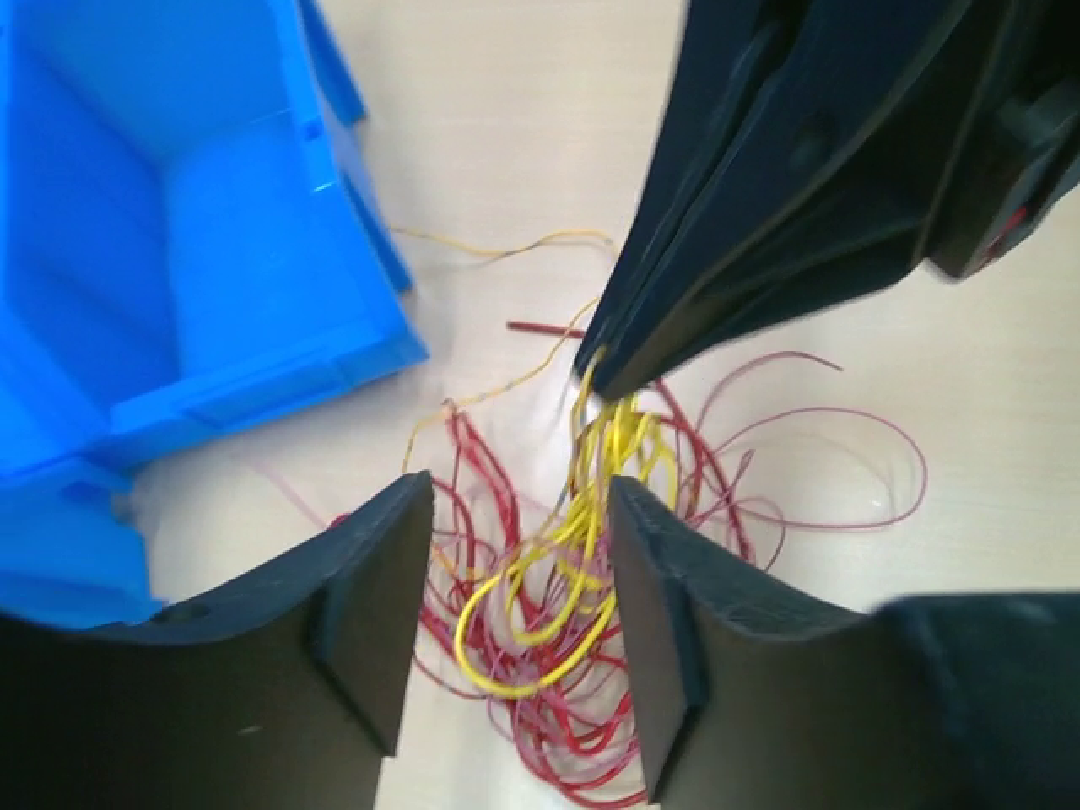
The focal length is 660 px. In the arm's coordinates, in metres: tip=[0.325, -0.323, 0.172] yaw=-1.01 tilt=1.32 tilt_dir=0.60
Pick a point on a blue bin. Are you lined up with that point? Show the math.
Blue bin: at (205, 277)
Going straight down, the gripper lands at: (584, 589)
Offset right in the picture: about -0.214 m
Offset up in the picture: about 0.183 m
Picture right, in the arm's axes = (cos(yaw), sin(yaw)) = (cos(-1.01), sin(-1.01)) = (0.532, -0.847)
Picture up, in the arm's axes = (-sin(yaw), cos(yaw)) = (0.847, 0.532)
Move = offset right * picture right + offset up * picture up = -0.214 * (0.532, -0.847) + 0.183 * (0.847, 0.532) = (0.041, 0.279) m
New position = tip + move = (0.325, -0.323) + (0.041, 0.279) = (0.366, -0.044) m
Length of the move = sqrt(0.041^2 + 0.279^2) = 0.282 m
Lined up (within 0.02 m)? 0.282 >= 0.02, so no
